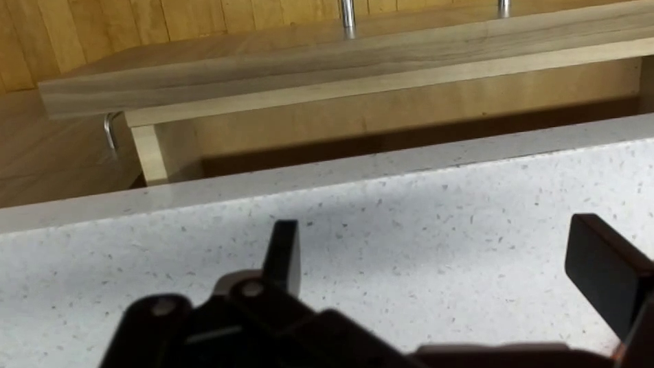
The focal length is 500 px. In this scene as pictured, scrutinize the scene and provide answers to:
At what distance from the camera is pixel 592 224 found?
14.4cm

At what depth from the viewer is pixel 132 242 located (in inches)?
9.28

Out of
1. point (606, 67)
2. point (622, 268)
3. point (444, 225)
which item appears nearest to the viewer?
point (622, 268)

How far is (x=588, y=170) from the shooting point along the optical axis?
0.235 metres

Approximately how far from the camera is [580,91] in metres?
0.379

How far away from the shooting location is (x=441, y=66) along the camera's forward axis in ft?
0.862

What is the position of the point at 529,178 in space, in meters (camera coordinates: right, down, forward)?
(0.096, -0.002, 0.235)

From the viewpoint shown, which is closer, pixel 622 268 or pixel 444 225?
pixel 622 268

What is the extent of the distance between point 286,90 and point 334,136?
11.4 centimetres

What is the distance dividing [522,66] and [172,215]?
0.200m

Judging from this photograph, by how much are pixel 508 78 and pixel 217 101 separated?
22.2cm

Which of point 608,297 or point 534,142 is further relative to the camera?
point 534,142

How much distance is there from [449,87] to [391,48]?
0.131m

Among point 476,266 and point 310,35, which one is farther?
point 310,35

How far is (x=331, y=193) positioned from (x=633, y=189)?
0.482 feet

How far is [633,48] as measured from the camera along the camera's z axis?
0.271 metres

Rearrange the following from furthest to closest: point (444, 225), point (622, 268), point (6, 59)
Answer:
point (6, 59), point (444, 225), point (622, 268)

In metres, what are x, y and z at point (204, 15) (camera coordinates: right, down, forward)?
(-0.245, -0.337, 1.007)

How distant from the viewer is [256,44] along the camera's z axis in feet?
0.940

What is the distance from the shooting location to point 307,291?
25.0 cm

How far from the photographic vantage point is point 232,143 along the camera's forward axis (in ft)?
1.245

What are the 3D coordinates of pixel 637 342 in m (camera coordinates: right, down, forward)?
(0.053, 0.027, 0.084)

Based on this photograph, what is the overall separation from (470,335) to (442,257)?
0.051 meters
